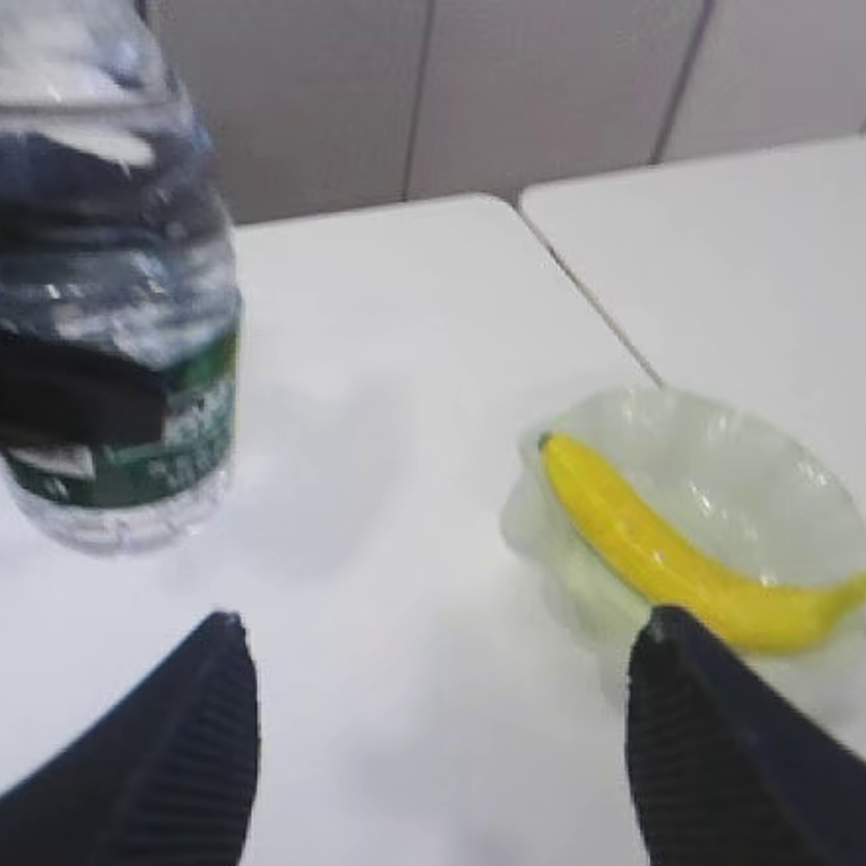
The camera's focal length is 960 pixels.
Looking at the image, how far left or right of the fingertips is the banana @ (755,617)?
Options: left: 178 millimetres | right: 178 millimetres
right: 178 millimetres
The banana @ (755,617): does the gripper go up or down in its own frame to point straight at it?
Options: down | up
down
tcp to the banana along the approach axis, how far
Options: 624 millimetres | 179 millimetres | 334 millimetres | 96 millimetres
334 millimetres
